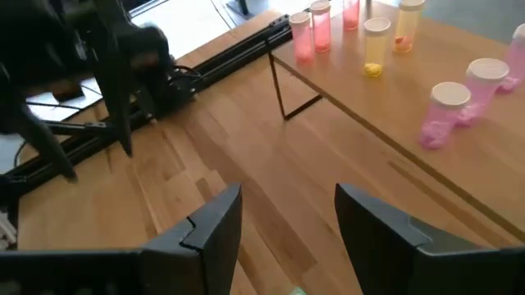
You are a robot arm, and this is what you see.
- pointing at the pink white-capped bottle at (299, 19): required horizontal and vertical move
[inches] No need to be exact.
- 1 in to the right / 4 in up
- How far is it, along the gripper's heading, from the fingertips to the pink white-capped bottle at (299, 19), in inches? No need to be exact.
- roughly 10 in
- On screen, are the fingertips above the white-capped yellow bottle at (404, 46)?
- no
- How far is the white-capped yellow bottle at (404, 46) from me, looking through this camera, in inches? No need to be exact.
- roughly 13 in
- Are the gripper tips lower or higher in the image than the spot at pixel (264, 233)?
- higher
